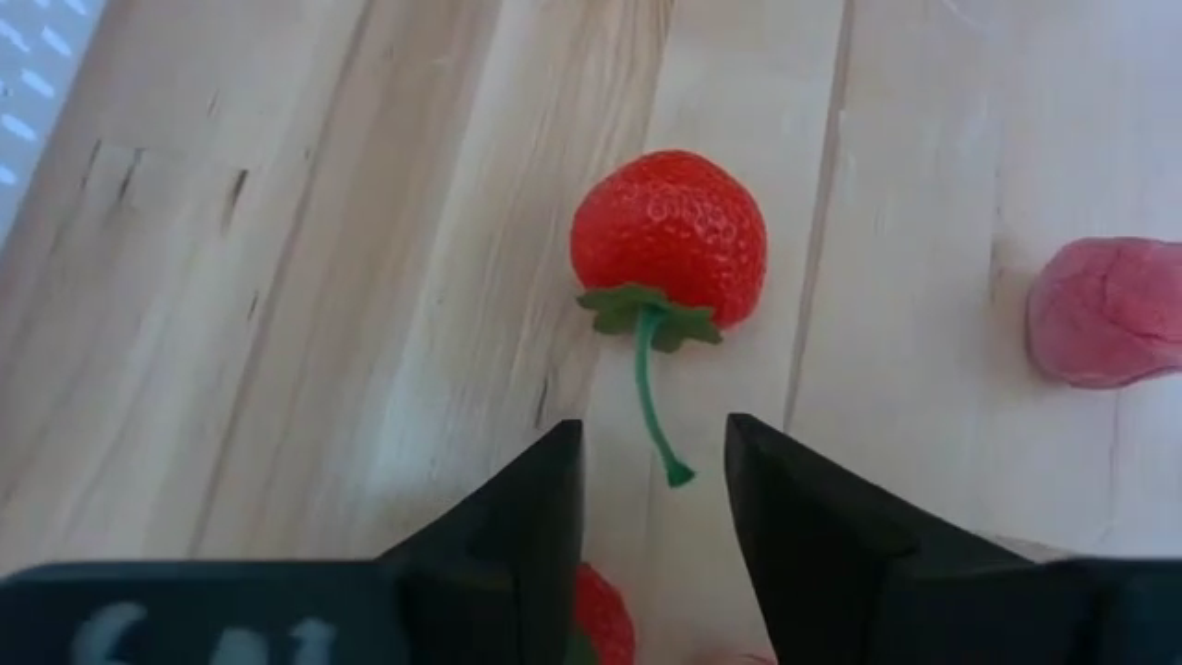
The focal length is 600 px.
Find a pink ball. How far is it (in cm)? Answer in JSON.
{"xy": [1105, 311], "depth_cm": 12.0}
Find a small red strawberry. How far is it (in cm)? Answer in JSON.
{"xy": [601, 621], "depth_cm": 10.8}
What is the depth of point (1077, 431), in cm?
13.4
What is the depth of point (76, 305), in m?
0.14
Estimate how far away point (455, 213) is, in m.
0.14
